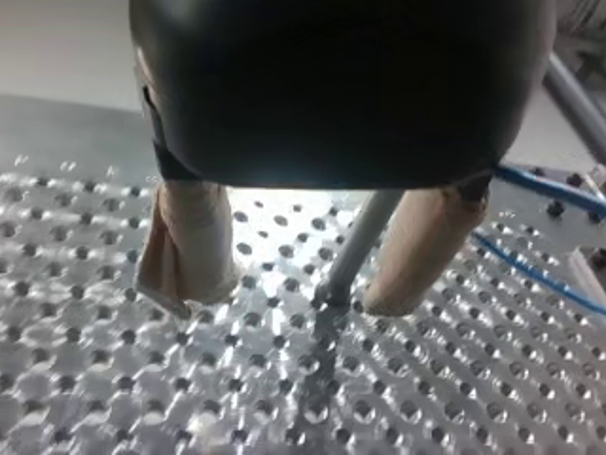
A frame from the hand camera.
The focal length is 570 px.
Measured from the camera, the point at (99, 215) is 25.2 centimeters away.
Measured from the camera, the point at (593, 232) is 35.3 centimeters away.
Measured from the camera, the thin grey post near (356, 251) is 23.8 centimeters away.
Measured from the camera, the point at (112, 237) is 24.7 centimeters away.
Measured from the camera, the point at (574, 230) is 34.9 centimeters away.
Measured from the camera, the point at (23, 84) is 29.7 centimeters away.
